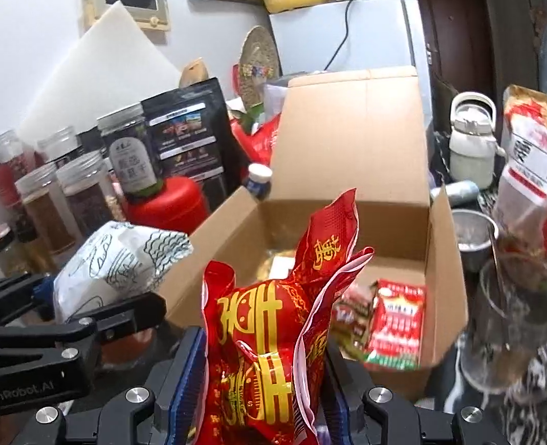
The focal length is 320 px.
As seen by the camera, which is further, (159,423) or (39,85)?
(39,85)

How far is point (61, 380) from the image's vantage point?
8.7 cm

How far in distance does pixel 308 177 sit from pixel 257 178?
7.0 centimetres

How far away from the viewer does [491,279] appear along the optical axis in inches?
8.79

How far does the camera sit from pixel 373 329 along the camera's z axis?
0.297m

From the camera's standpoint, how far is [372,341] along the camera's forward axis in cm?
28.6

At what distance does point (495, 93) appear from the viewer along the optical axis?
108.20 inches

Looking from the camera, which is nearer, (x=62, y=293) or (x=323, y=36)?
(x=62, y=293)

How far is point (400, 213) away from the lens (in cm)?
37.8

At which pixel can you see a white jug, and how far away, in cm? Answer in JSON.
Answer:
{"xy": [473, 138], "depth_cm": 49.2}

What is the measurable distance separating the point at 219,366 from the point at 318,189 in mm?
347

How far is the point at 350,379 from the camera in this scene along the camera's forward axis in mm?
79

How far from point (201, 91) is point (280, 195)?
0.645 feet

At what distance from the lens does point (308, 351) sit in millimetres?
83

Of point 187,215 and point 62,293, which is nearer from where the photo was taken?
point 62,293

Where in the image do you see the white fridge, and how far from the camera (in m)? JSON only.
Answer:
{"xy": [377, 38], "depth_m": 0.853}

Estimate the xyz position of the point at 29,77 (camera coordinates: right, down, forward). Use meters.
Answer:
(-0.381, -0.244, 0.350)

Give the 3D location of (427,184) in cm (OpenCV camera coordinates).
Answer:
(19.6, -5.1, 36.7)
